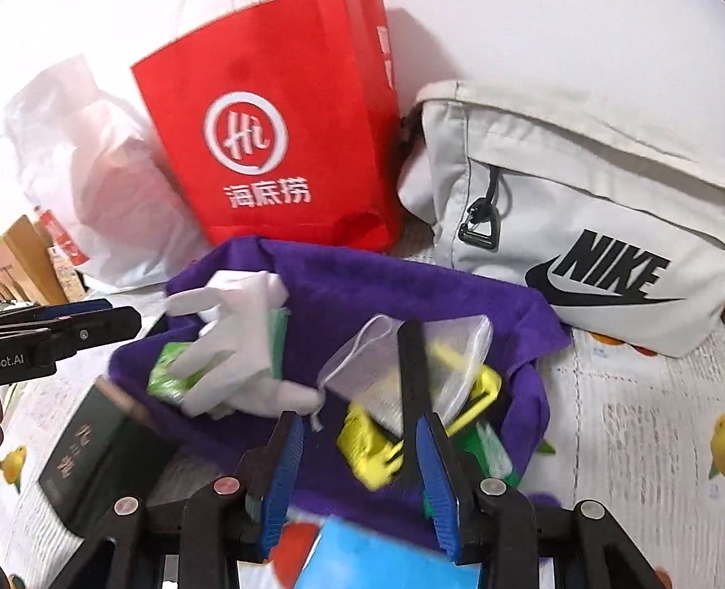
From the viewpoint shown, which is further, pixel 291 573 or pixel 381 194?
pixel 381 194

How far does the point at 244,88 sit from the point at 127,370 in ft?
0.88

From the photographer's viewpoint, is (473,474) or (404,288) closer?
(473,474)

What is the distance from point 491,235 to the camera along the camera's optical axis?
0.24 meters

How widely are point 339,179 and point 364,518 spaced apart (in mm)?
261

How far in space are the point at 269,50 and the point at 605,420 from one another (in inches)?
15.17

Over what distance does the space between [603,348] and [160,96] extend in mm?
474

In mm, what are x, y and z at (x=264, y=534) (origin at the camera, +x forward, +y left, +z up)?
(61, 22, -53)

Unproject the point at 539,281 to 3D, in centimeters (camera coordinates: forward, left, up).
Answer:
(24.3, -13.8, 1.3)

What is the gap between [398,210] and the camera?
352 millimetres

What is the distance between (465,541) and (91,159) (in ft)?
1.43

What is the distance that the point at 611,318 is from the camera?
0.23m

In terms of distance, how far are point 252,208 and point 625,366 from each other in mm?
386

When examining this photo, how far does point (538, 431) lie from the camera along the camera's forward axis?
0.590ft

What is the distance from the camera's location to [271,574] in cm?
15.9

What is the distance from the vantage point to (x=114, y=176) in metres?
0.30

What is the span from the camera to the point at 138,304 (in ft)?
1.25

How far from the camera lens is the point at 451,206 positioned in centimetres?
27.1

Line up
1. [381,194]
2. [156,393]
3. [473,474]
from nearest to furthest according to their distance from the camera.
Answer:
[473,474], [156,393], [381,194]

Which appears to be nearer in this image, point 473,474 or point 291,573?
point 473,474

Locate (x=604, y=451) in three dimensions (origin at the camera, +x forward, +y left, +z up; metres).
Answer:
(0.181, -0.175, -0.107)

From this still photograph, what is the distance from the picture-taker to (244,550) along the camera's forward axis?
57 mm

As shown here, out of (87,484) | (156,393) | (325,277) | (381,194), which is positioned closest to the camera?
(87,484)
